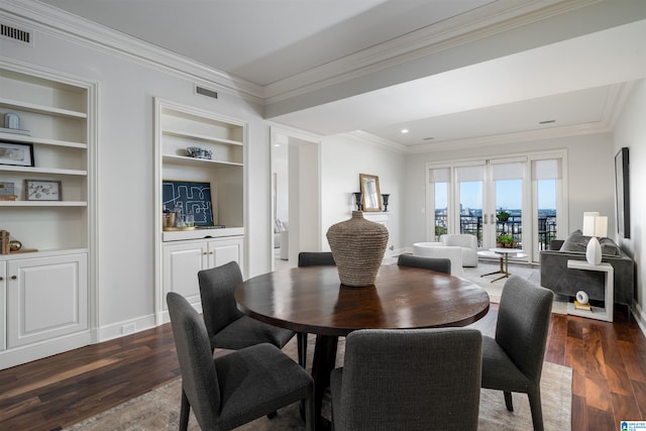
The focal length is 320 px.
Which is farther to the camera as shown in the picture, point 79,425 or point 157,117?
point 157,117

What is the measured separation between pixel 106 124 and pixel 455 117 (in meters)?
5.02

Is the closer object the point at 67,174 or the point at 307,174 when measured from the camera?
the point at 67,174

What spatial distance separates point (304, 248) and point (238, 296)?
4.03m

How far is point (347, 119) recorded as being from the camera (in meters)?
4.39

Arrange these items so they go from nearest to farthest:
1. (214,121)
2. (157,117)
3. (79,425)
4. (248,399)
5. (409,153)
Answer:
(248,399) → (79,425) → (157,117) → (214,121) → (409,153)

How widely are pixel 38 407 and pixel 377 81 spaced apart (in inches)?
144

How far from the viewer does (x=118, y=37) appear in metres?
2.91

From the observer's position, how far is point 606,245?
13.0ft

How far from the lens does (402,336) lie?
36.0 inches

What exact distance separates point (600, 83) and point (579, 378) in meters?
2.70

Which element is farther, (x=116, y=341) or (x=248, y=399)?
(x=116, y=341)

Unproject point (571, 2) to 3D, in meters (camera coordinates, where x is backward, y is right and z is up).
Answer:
(-2.29, 1.76, 1.51)

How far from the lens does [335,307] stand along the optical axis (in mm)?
1466

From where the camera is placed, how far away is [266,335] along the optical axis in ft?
6.30

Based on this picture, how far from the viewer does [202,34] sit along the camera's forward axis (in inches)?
116

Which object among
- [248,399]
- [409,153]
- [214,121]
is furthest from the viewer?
[409,153]

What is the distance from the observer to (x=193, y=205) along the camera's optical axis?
3941 millimetres

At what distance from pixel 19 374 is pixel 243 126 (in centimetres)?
311

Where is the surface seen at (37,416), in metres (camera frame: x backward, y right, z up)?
(-1.87, -1.65, -1.16)

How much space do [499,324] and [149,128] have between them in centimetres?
340

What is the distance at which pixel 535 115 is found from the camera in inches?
213

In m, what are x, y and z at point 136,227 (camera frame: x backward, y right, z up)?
(-3.15, -1.81, -0.12)
